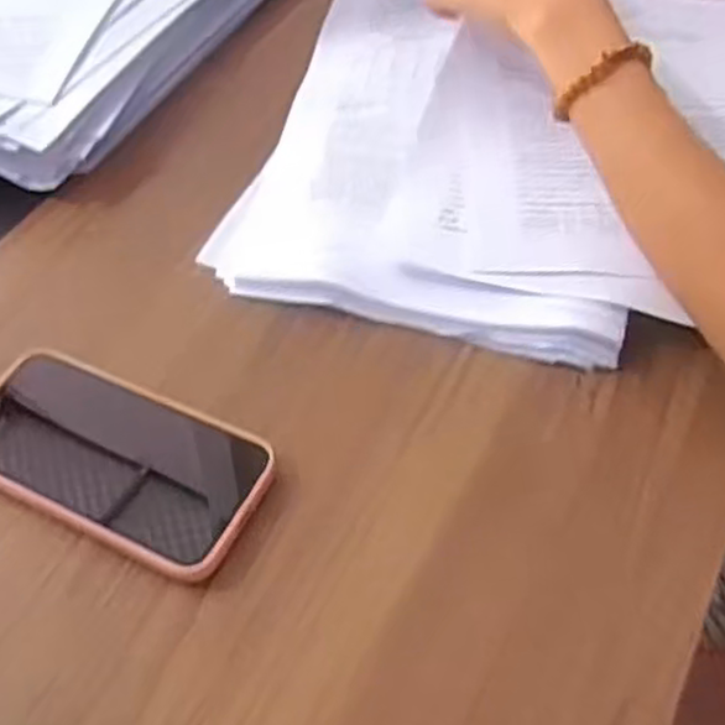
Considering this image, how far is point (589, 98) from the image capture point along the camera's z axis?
1.596ft

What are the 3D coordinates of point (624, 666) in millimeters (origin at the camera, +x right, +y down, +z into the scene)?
(102, 120, 377)

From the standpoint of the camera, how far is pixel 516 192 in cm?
52.7

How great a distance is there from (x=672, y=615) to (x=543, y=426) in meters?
0.104

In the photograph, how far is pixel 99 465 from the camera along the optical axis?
0.430 metres

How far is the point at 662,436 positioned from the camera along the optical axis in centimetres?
45.4

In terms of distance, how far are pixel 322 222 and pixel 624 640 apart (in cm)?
27.5

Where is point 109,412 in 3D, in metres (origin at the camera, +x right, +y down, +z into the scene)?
(-0.126, 0.025, 0.439)

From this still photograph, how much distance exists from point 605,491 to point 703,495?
4.1cm

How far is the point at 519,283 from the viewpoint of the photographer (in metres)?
0.490

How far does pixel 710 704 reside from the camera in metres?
1.284

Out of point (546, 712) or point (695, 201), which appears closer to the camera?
point (546, 712)

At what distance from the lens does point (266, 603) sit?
0.389 m

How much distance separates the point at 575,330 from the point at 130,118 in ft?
1.067

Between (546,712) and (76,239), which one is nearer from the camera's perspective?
(546,712)

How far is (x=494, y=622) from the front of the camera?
386 millimetres

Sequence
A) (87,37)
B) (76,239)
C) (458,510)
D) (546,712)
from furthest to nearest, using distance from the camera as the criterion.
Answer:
(87,37) → (76,239) → (458,510) → (546,712)

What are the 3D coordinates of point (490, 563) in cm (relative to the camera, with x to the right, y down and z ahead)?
(5.4, 8.7, 40.4)

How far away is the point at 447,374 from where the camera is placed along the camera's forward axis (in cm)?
47.5

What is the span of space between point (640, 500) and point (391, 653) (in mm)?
136

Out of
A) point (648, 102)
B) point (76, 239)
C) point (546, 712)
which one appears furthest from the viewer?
point (76, 239)

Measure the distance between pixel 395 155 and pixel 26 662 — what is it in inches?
13.81

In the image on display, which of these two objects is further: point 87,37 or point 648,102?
point 87,37
